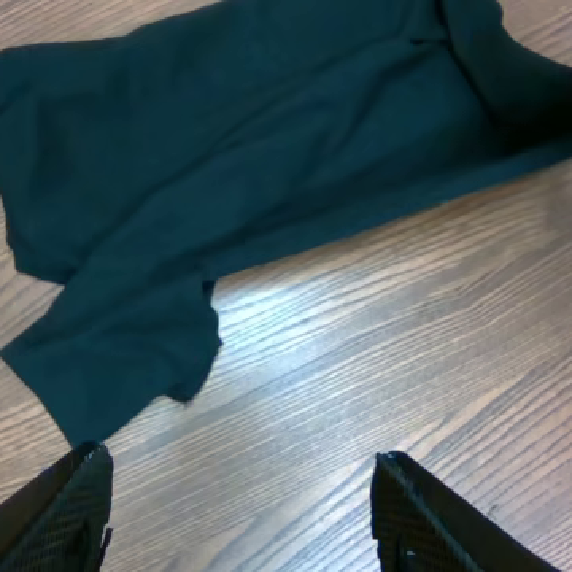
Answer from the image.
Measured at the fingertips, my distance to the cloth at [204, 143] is 41.3 centimetres.
